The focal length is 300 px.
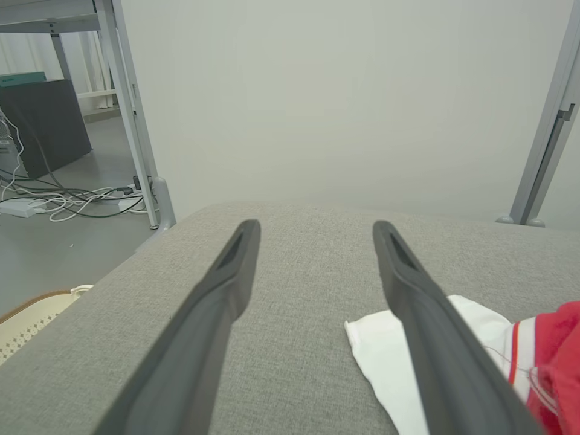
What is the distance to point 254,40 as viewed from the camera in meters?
0.653

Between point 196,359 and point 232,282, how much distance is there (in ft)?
0.069

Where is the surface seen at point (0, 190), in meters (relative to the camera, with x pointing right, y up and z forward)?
(-1.406, 0.132, 1.534)

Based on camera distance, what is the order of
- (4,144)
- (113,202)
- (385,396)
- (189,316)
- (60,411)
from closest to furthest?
1. (189,316)
2. (385,396)
3. (60,411)
4. (113,202)
5. (4,144)

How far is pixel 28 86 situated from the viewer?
4.929ft

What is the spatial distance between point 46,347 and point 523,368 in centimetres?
37.4

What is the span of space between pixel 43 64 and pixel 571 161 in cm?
351.0

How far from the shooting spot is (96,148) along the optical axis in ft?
7.028

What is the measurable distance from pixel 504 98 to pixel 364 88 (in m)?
0.284

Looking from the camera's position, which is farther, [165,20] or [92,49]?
[92,49]

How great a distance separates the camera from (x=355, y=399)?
0.634 feet

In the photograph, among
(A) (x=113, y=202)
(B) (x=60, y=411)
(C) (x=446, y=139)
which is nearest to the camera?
(B) (x=60, y=411)

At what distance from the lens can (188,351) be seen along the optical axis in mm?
65

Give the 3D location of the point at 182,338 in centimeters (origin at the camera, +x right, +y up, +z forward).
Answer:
(-2.3, -2.6, 6.8)

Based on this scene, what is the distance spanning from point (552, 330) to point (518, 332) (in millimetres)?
23

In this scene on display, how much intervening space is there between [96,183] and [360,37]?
147.6 centimetres

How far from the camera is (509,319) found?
22.9cm

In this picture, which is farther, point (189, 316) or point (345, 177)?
point (345, 177)

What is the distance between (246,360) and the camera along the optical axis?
0.749 ft

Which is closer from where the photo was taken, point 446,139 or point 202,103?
point 446,139

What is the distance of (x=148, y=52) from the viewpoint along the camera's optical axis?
754 millimetres

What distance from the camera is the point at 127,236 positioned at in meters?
1.126

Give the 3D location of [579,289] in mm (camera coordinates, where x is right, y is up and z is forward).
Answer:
(281, -71, 251)
